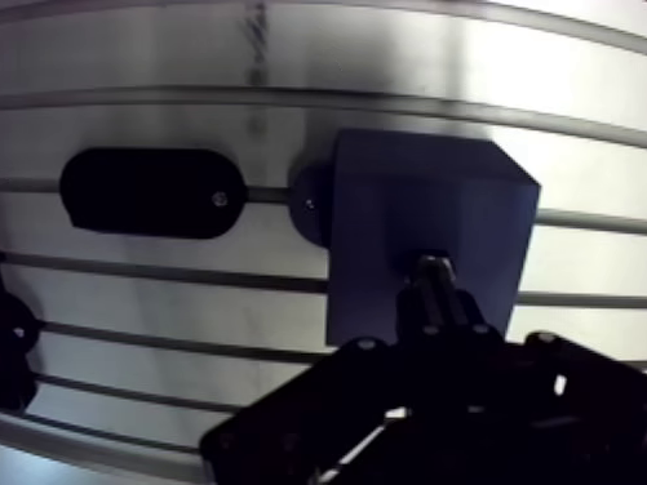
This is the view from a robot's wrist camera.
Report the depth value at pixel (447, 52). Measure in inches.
8.3in

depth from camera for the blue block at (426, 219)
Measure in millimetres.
173mm

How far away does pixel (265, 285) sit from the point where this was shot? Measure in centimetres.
27.3cm

